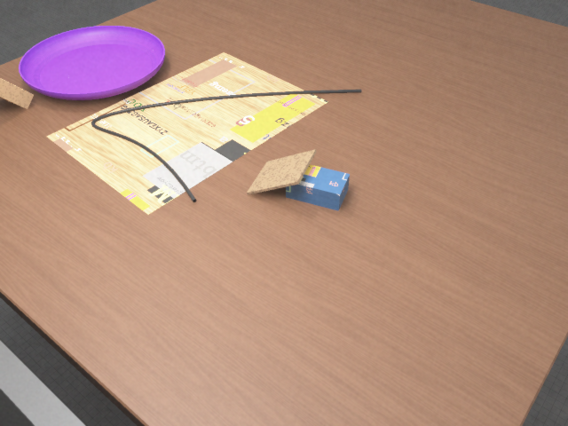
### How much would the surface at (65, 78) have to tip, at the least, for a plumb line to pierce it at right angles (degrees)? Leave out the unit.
0

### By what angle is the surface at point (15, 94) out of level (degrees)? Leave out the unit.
90

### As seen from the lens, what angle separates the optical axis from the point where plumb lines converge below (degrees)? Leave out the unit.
46

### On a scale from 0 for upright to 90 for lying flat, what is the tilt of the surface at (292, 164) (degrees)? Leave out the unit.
60

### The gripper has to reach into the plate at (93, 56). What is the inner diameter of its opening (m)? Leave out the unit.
0.25

